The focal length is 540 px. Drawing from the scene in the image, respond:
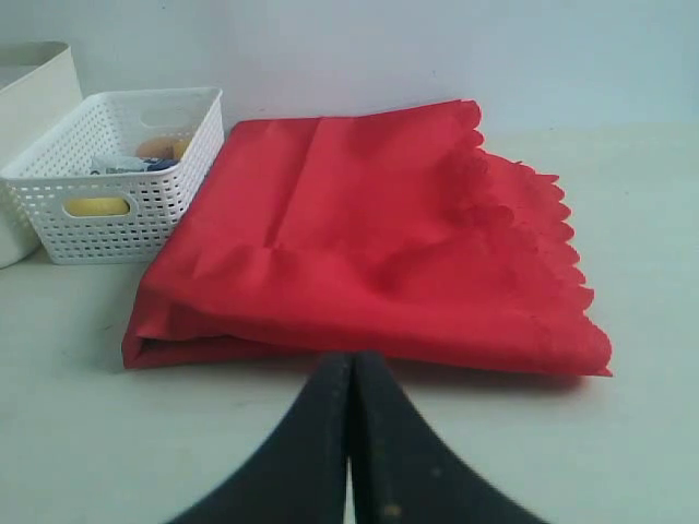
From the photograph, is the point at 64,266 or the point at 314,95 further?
the point at 314,95

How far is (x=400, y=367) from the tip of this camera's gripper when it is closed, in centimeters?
25.0

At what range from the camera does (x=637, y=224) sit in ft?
1.605

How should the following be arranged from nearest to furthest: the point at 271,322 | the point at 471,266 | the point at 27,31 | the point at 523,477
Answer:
the point at 523,477, the point at 271,322, the point at 471,266, the point at 27,31

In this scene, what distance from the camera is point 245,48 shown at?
2.057ft

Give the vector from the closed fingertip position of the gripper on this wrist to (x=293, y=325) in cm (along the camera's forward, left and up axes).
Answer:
(22.5, 3.4, -2.3)

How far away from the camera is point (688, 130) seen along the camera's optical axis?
0.653 meters

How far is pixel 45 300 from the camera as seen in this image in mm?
435

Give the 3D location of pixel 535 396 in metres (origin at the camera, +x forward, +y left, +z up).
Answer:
(0.336, -0.117, -0.097)

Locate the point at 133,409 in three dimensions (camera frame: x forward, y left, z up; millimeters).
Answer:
(340, 134, -106)

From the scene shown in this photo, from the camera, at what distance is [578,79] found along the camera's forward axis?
25.29 inches

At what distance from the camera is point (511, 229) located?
0.444 m

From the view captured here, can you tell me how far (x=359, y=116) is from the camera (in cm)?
67.2

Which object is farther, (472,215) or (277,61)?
(277,61)

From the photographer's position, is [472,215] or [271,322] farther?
[472,215]

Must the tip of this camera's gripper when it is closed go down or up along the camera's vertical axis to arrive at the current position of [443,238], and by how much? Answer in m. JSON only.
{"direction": "up", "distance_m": 0.033}

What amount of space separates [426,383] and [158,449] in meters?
0.167

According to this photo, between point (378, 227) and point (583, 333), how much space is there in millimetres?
202

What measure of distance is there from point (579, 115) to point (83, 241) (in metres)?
0.572

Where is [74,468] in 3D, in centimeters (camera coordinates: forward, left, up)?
(30.7, 15.4, -12.9)

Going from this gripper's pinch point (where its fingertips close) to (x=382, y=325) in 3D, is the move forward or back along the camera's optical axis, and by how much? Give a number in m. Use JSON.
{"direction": "forward", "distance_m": 0.224}

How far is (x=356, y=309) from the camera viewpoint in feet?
1.173

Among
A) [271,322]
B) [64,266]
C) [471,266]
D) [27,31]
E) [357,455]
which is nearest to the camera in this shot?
[357,455]

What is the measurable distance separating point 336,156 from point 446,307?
0.933 ft

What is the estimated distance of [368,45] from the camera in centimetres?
62.3

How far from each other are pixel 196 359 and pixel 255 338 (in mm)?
48

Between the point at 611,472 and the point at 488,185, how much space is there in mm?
290
